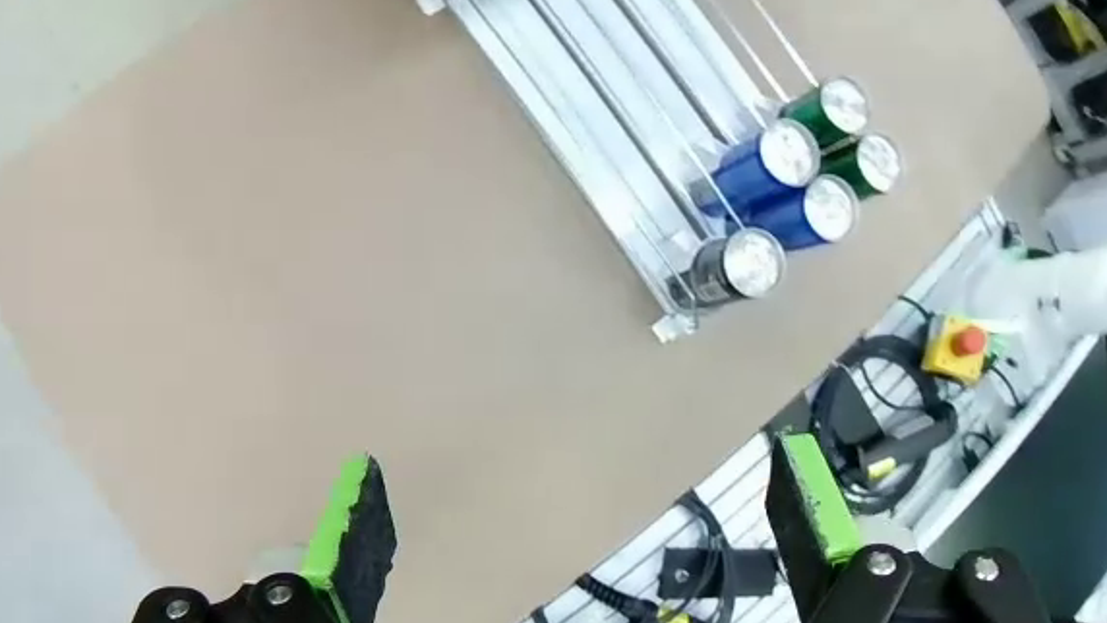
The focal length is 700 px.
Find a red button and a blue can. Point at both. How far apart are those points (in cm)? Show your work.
Red button: pixel (972, 339), depth ≈ 74.4 cm
Blue can: pixel (765, 169), depth ≈ 49.7 cm
Gap across the image ≈ 40.9 cm
Depth gap = 74.4 − 49.7 = 24.7 cm
Straight-line distance = √(gap across the image² + depth gap²) = √(40.9² + 24.7²) = 47.8 cm
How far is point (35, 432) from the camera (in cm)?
123.8
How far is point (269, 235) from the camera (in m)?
0.55
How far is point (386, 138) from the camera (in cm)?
58.1
